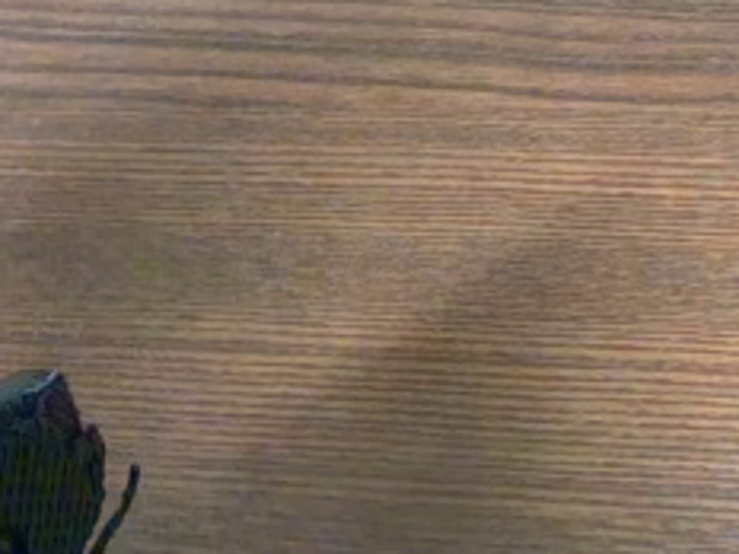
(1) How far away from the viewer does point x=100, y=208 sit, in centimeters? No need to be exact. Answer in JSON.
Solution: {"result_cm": 27}
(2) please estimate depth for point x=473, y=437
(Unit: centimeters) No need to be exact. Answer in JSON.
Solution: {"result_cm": 22}
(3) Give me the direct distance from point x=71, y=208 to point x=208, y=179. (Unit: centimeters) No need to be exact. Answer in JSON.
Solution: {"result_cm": 3}
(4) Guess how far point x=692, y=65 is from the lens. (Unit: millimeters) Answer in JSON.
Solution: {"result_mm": 255}
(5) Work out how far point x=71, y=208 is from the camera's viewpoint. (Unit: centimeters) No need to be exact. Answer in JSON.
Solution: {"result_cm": 27}
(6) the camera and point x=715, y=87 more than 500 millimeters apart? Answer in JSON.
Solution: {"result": false}
